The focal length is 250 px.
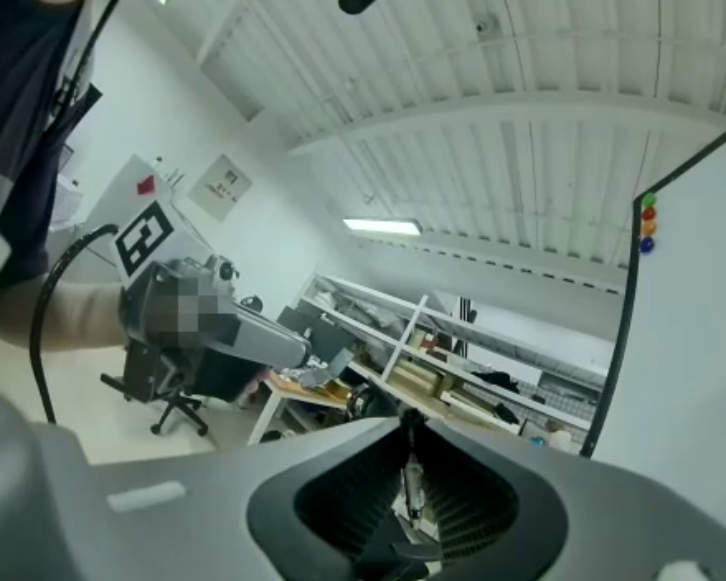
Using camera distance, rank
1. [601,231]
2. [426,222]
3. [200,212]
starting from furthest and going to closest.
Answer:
[426,222], [200,212], [601,231]

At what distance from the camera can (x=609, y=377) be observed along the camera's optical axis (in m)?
0.22

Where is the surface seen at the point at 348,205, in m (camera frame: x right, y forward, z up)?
(-0.219, 3.483, 1.197)

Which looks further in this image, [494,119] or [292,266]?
[292,266]

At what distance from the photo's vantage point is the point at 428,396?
1917 millimetres

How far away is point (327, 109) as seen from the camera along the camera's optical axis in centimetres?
207.6

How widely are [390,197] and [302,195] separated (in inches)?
45.31

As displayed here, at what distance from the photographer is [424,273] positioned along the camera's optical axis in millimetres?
3327

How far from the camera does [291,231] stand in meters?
3.18

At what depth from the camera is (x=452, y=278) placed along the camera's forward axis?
303.5 centimetres

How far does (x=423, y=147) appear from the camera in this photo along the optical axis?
1.89 meters

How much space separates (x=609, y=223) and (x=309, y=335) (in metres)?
2.96

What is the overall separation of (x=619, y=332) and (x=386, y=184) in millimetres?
2653

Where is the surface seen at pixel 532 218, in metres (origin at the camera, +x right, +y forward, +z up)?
(1.426, 1.790, 0.647)

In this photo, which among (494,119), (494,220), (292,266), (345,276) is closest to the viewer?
(494,119)

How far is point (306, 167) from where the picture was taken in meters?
3.06

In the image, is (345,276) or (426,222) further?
(345,276)

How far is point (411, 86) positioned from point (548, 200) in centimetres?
133.1

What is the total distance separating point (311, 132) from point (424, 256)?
2.11 meters

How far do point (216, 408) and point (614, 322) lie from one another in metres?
3.99

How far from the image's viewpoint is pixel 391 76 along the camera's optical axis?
4.798 ft

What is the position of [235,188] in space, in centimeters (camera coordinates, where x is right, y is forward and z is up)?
(-140.7, 256.9, 108.5)
